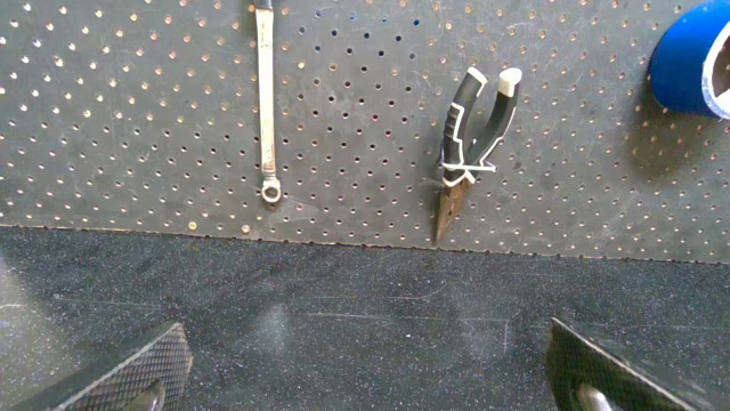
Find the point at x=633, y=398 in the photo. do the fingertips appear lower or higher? higher
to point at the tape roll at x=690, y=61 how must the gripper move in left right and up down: 23.8 cm right, 4.8 cm up
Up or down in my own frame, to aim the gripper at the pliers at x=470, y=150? down
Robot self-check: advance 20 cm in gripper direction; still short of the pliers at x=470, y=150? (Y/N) Y
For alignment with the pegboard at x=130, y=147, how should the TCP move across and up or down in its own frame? 22.3 cm left, 2.8 cm down
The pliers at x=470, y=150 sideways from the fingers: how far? 8.2 cm right
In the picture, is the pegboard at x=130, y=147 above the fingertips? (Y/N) Y
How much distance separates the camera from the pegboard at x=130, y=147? 33.5 cm
